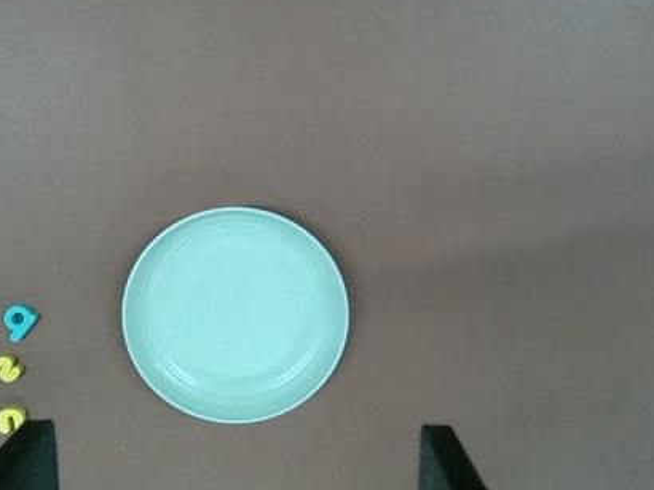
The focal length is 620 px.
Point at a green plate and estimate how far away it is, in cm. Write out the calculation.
Position in the image: (235, 313)
Edge pixels: (122, 316), (350, 316)
Size in the image = 350 - 122 = 228 px
Physical size ≈ 20.0 cm
Depth = focal length · physical size / size in the image = 620 · 20.0 / 228 = 54.4 cm
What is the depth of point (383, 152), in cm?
54.2
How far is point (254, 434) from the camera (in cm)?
58.8
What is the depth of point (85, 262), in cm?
55.6
